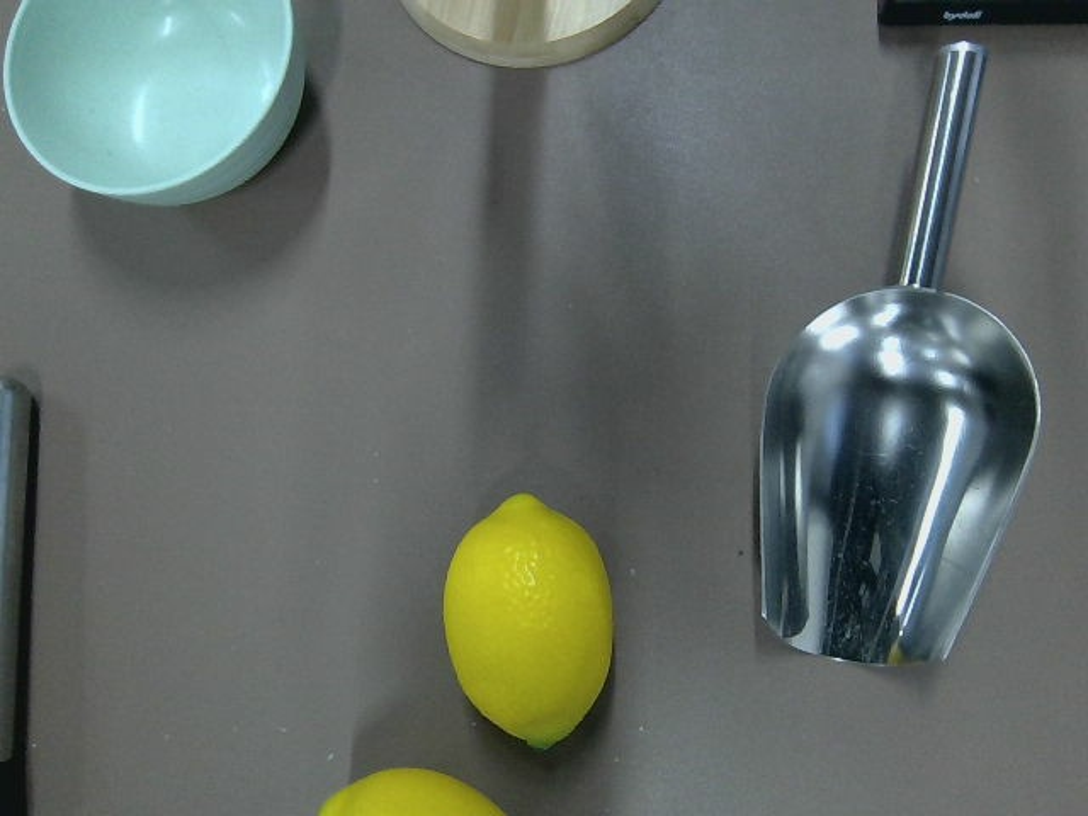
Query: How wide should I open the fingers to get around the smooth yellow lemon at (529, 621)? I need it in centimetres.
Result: 7.1cm
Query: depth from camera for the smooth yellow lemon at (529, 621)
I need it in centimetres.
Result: 27.5cm
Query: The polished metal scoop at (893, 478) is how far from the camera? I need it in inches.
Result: 11.9in
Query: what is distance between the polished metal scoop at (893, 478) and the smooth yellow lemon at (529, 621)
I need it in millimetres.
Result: 150mm
